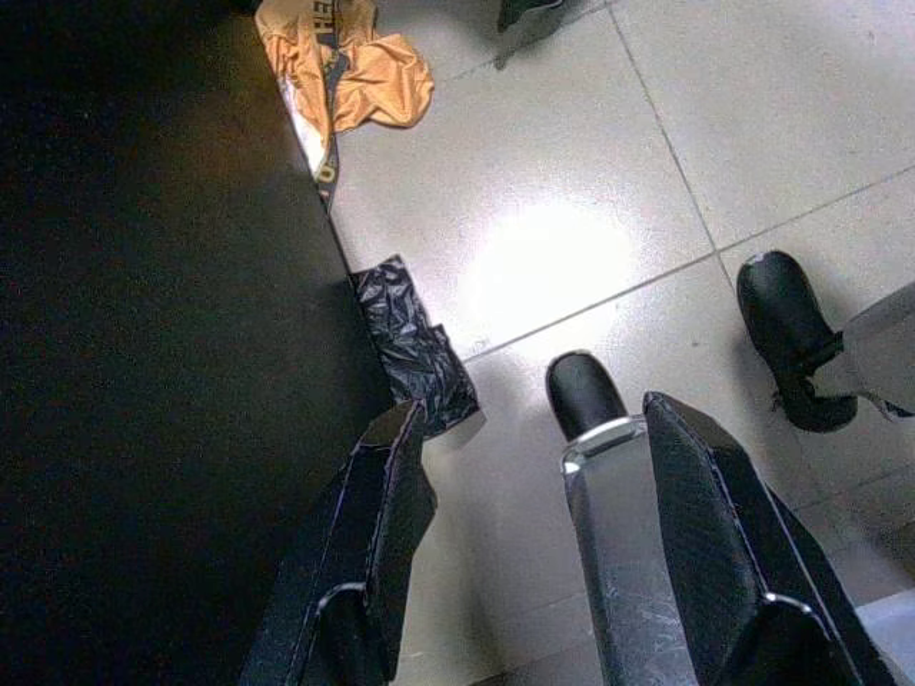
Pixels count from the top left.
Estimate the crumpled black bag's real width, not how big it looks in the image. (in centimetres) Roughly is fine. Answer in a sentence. For the crumpled black bag, the width is 8 cm.
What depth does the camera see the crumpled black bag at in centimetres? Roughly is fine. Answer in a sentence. The crumpled black bag sits 66 cm from the camera.
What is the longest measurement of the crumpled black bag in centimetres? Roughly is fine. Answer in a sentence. In real life, the crumpled black bag is about 20 cm long.
